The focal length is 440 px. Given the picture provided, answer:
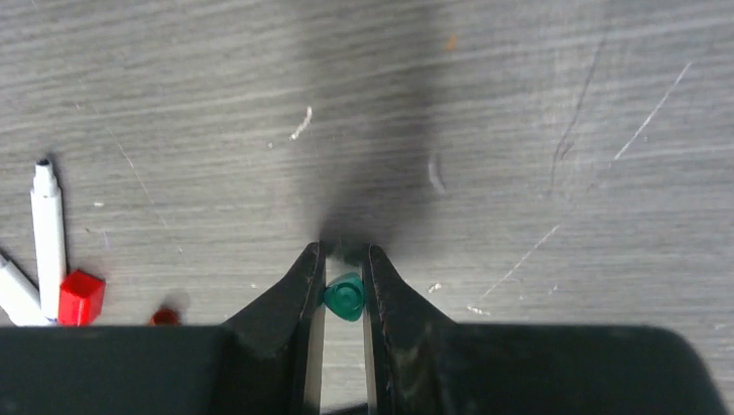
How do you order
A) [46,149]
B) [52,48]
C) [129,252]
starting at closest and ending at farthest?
[52,48]
[46,149]
[129,252]

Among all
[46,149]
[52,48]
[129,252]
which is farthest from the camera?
[129,252]

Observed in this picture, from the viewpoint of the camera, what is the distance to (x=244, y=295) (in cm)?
17.0

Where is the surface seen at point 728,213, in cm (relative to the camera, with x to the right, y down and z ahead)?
(10.0, 0.1, 12.4)

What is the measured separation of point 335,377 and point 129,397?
0.555ft

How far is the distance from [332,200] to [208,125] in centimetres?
4.5

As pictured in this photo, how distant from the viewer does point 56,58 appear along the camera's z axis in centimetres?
12.7

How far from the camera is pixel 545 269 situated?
14.2cm

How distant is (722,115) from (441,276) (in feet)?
0.288

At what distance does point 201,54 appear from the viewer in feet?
0.394

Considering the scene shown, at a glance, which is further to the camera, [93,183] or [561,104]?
[93,183]

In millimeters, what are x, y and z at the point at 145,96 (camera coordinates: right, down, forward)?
(-67, -34, 129)

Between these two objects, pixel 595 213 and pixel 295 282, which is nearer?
pixel 295 282

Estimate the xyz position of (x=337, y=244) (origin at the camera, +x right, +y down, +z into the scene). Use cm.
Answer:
(-1.0, 1.3, 14.9)

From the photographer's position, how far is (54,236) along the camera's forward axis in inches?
6.30

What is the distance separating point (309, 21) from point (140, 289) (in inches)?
5.18

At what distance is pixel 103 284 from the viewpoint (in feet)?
0.580

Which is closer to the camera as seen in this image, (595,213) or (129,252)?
(595,213)

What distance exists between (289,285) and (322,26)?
0.217 ft

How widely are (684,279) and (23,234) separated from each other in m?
0.240

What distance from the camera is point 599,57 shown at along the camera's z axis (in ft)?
0.350

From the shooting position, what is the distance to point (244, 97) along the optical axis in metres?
0.125

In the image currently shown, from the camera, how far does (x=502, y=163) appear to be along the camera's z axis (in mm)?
125
